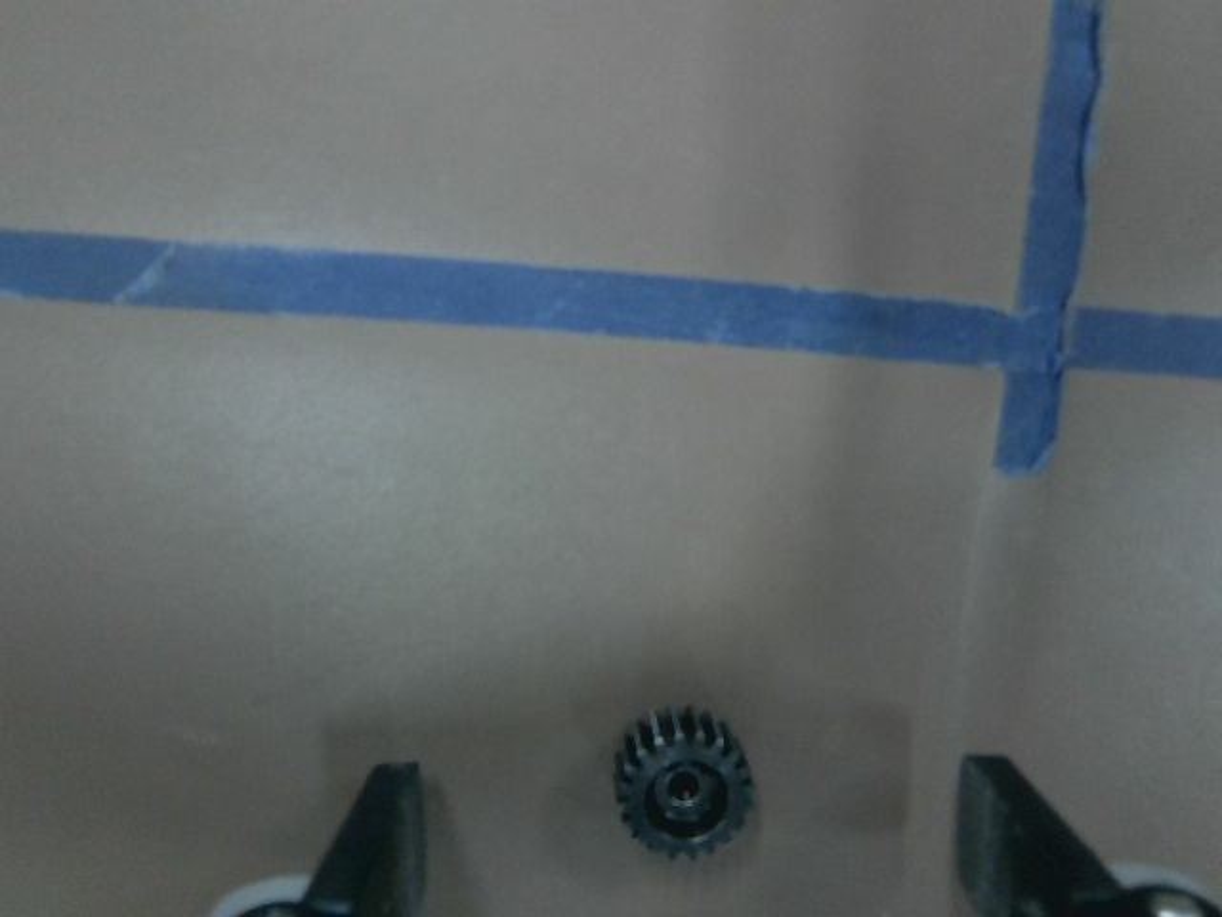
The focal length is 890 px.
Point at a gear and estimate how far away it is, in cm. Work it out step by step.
Location: (680, 765)
Endpoints: (683, 709), (683, 853)
Apparent span = 853 - 709 = 144 px
Actual span ≈ 2.3 cm
Distance from the camera = focal length × actual span / apparent span = 890 × 2.3 / 144 = 14.2 cm
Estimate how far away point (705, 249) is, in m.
0.138
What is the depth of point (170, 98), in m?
0.131
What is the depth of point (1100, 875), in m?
0.111
